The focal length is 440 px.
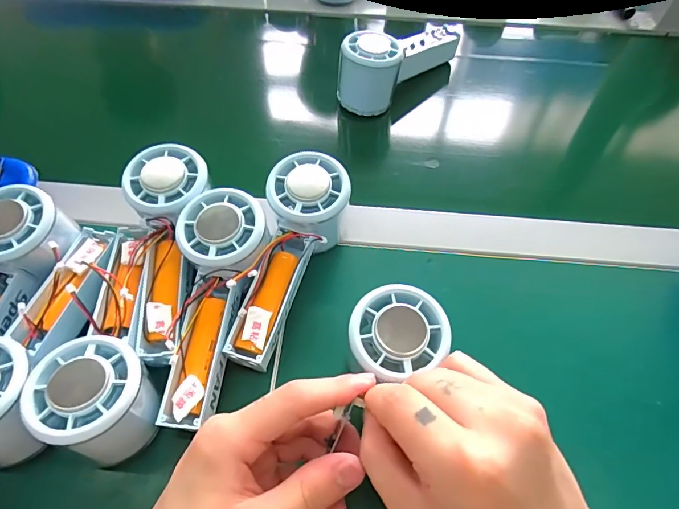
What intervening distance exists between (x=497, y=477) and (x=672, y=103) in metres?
0.856

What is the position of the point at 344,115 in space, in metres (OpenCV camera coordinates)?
(0.005, -0.145, 0.458)

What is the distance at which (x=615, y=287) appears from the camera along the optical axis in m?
0.356

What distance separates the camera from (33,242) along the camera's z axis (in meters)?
0.281

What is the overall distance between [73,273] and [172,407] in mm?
121

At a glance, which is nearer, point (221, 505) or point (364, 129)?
point (221, 505)

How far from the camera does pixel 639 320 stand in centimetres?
33.4

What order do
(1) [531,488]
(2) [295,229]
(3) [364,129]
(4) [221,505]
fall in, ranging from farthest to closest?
(3) [364,129] > (2) [295,229] > (4) [221,505] > (1) [531,488]

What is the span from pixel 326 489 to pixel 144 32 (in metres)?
1.095

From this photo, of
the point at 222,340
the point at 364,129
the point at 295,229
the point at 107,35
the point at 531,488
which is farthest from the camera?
the point at 107,35

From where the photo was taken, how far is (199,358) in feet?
0.887

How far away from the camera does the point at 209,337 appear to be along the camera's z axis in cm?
27.7

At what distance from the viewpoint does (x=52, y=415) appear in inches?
8.86

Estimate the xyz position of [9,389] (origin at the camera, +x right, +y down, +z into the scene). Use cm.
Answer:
(-17.1, 7.0, 22.7)

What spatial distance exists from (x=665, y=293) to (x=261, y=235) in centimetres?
30.3

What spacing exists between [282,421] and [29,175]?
0.974 ft

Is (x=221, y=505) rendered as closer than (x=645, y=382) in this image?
Yes

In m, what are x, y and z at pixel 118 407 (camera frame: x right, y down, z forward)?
(-0.114, 0.079, 0.225)

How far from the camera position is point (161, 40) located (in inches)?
40.20

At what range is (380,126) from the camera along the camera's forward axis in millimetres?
459

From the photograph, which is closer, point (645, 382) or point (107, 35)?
point (645, 382)

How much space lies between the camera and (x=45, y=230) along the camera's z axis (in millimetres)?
285

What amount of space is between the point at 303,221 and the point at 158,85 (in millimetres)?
963
